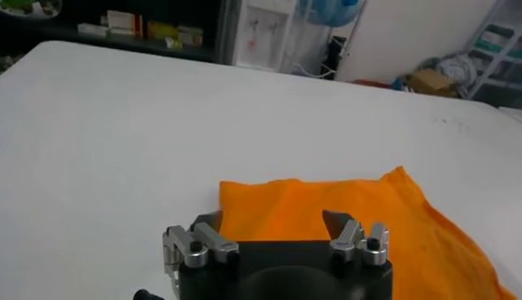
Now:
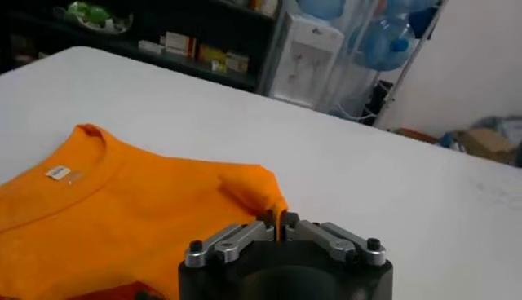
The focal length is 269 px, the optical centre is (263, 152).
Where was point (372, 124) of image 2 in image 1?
[334, 79]
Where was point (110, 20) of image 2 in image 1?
[37, 4]
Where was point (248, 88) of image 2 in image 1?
[208, 61]
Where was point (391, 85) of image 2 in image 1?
[345, 39]
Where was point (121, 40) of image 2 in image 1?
[54, 25]
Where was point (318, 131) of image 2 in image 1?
[308, 94]
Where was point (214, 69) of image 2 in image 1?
[170, 46]
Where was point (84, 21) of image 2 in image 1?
[3, 8]
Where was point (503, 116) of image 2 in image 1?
[441, 56]
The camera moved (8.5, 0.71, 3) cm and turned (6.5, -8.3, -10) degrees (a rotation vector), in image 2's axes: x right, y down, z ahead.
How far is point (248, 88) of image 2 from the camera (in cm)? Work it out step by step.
In image 1: (208, 61)
Lens distortion: small
Without the rotation = (208, 61) rotated by (-6.5, 8.3, 10) degrees = (262, 90)
Disparity in x = 262 - 248 = 14 px
Pixels from centre = 262 - 263 = -1 px
Depth = (focal length * move right - pixels from centre * move ahead) / disparity = (269 * 8.5 - (-1) * 3) / 14 = (2286.5 - (-3)) / 14 = 2289.5 / 14 = 163.5 cm
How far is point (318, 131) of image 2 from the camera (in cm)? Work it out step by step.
In image 1: (308, 94)
Lens distortion: small
Without the rotation = (308, 94) rotated by (-6.5, 8.3, 10) degrees = (355, 136)
Disparity in x = 355 - 318 = 37 px
Pixels from centre = 355 - 263 = 92 px
Depth = (focal length * move right - pixels from centre * move ahead) / disparity = (269 * 8.5 - 92 * 3) / 37 = (2286.5 - 276) / 37 = 2010.5 / 37 = 54.3 cm
